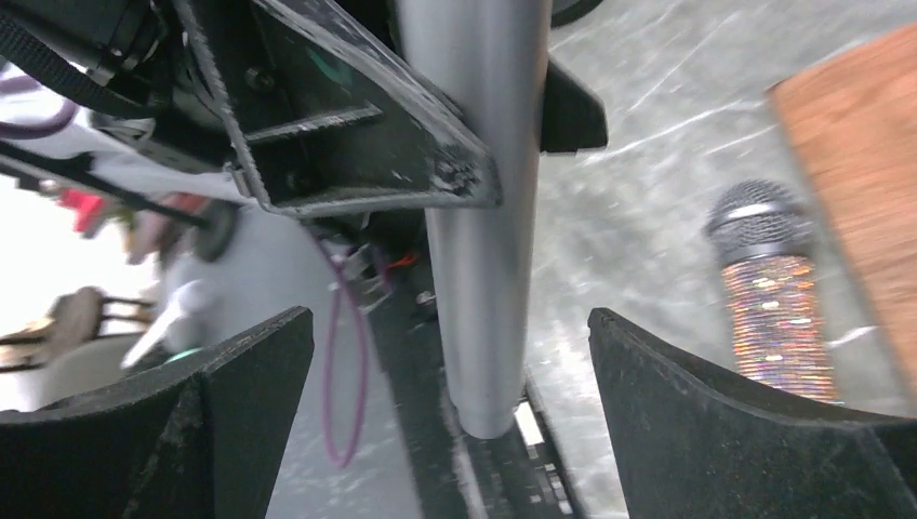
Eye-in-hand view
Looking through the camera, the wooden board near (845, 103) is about 10.6 in away.
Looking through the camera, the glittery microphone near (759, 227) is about 9.6 in away.
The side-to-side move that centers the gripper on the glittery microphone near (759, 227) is 6.2 in to the right.
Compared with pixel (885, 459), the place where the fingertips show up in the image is higher.
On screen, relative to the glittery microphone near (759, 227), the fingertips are lower.
